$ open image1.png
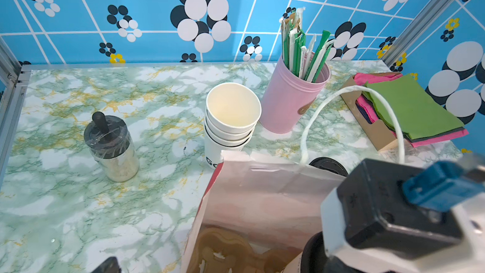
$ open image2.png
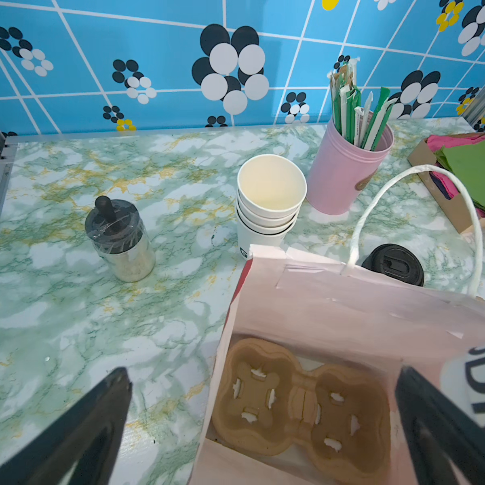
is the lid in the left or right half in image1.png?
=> Left
